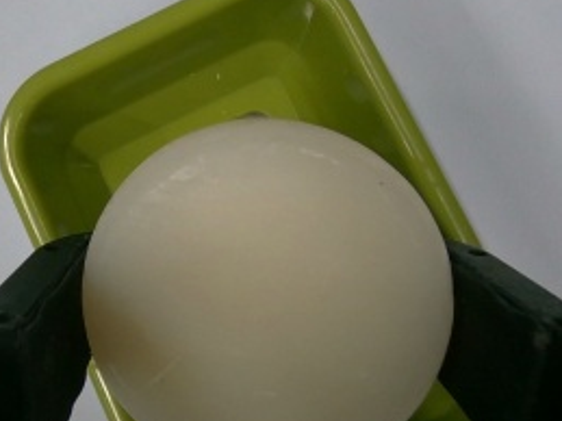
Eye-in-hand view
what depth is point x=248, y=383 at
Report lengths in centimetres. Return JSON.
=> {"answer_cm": 7.3}
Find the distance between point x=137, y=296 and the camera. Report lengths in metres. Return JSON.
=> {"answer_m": 0.072}
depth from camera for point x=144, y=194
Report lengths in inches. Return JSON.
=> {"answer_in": 2.9}
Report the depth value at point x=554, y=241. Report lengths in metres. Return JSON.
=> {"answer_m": 0.148}
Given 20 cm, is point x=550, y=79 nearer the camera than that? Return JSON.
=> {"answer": true}
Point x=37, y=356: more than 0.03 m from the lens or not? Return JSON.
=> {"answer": true}
